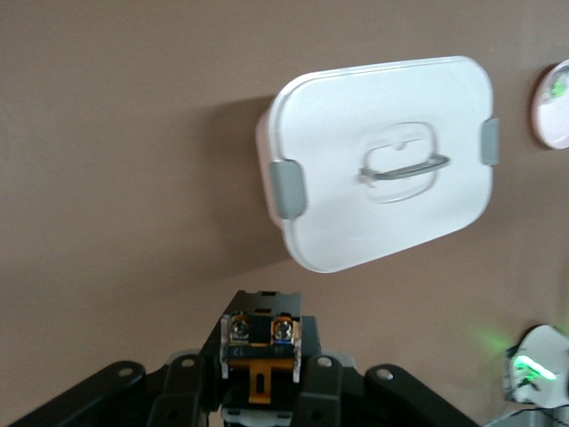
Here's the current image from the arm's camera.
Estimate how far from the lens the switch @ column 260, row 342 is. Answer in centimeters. 12.1
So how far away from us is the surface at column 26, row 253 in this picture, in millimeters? 435
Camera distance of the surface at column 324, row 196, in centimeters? 40.4
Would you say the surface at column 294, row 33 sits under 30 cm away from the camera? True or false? false
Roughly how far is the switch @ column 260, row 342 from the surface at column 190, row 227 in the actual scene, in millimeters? 408
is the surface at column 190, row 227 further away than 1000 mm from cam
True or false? false
